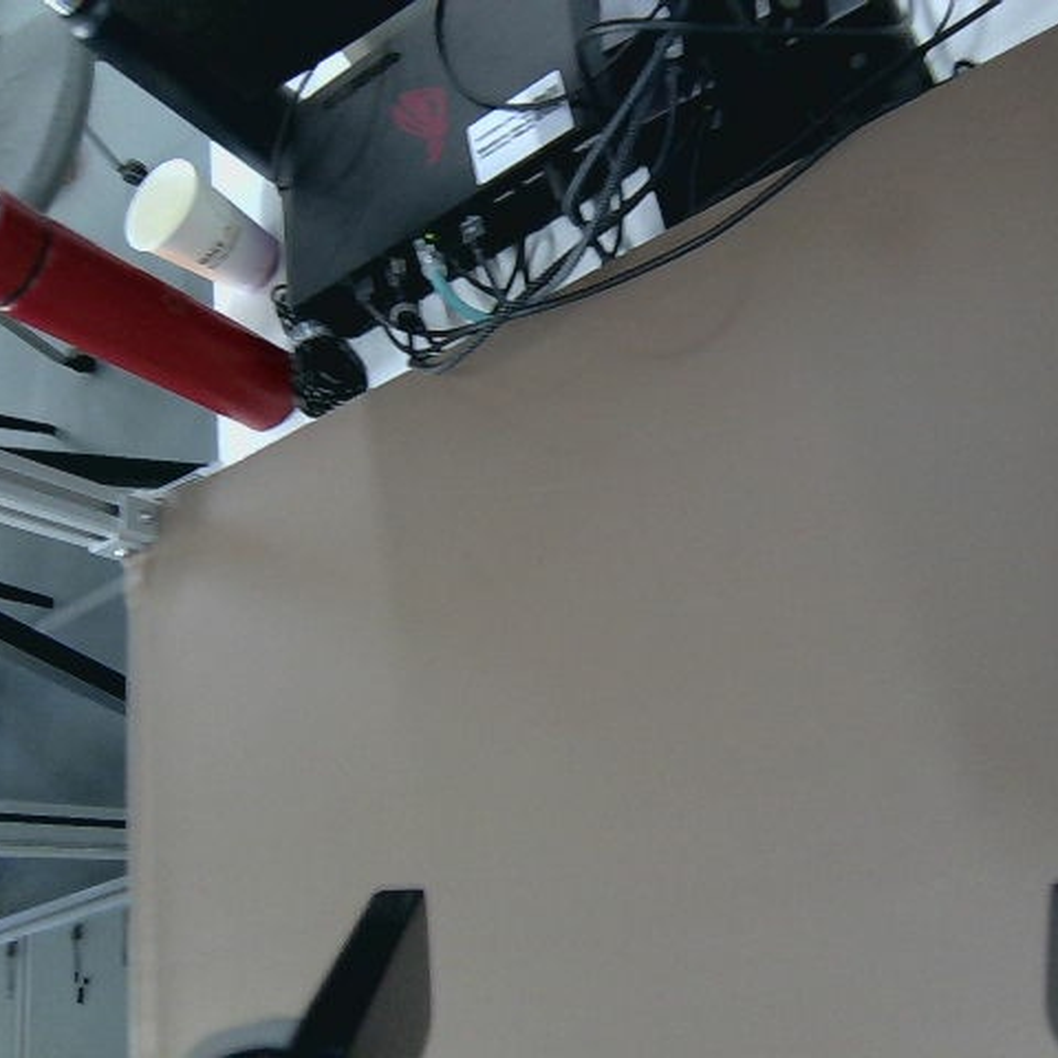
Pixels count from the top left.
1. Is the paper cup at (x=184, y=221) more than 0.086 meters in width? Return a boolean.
false
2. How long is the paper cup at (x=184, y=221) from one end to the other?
0.118 meters
